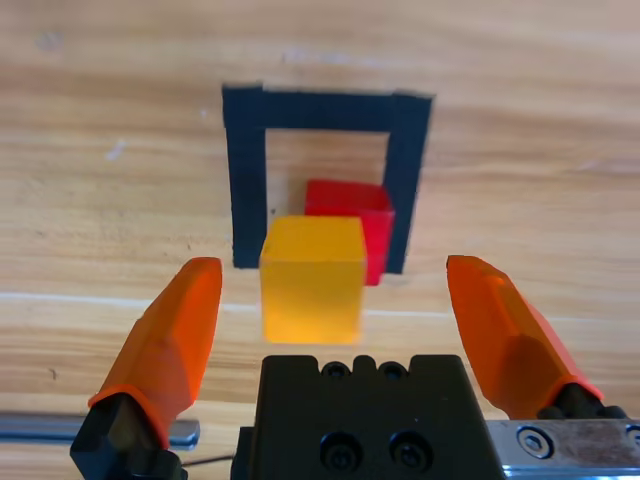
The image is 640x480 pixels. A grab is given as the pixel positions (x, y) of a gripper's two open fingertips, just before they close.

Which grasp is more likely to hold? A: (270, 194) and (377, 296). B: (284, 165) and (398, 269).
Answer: A

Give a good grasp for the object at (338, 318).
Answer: [[227, 272], [404, 255]]

